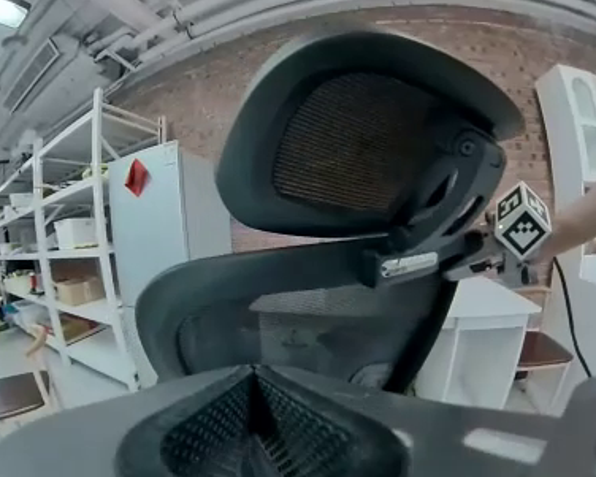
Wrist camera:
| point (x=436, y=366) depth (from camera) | 35.9 inches |
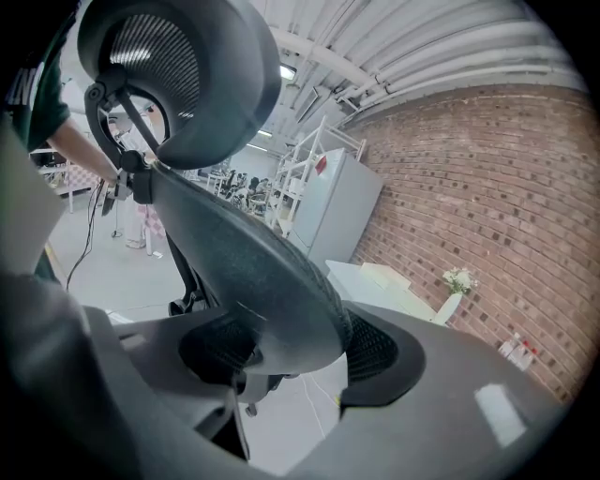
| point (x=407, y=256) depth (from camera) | 36.9 inches |
